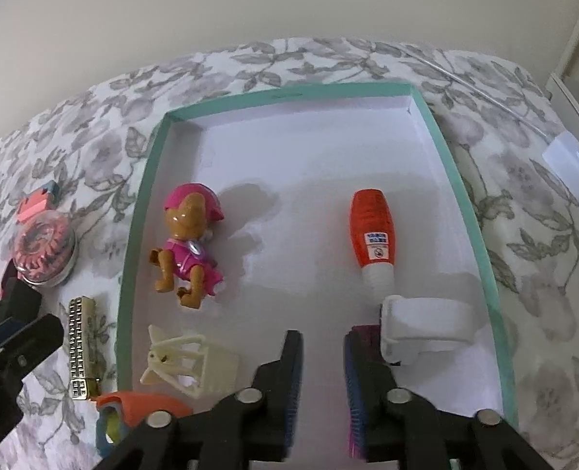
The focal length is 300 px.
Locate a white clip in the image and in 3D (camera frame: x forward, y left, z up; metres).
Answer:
[429,324], at (0.121, -0.064, -0.041)

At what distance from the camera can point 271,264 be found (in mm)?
196

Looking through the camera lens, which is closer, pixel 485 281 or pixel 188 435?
pixel 188 435

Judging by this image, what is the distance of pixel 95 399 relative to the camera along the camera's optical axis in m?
0.16

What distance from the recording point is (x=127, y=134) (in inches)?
11.51

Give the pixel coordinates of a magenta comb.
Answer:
(366, 335)

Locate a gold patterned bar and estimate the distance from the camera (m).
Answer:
(81, 345), 0.173 m

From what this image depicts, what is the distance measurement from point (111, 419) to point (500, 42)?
582 mm

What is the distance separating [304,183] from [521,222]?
0.18 metres

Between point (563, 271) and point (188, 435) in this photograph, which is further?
point (563, 271)

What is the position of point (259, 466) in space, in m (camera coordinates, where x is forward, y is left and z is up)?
(0.138, 0.022, -0.137)

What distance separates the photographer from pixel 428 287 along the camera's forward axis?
17.5 centimetres

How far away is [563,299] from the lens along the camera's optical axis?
155 millimetres

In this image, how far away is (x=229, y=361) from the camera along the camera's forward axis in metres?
0.14

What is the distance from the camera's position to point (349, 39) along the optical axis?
333 millimetres

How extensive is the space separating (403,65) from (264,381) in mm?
356

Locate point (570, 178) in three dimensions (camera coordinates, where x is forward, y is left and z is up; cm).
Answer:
(19.4, -27.5, 6.6)

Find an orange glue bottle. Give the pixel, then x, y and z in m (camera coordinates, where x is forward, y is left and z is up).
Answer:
(370, 227), at (0.177, -0.049, 0.005)

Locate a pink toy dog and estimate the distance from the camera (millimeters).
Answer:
(188,244), 179 millimeters

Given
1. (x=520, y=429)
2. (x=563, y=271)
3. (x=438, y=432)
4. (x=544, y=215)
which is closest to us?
(x=438, y=432)

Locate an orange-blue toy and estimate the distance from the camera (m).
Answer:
(134, 408), 0.105 m

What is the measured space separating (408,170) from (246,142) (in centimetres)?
13.8

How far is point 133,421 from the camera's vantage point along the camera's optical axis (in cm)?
10.0
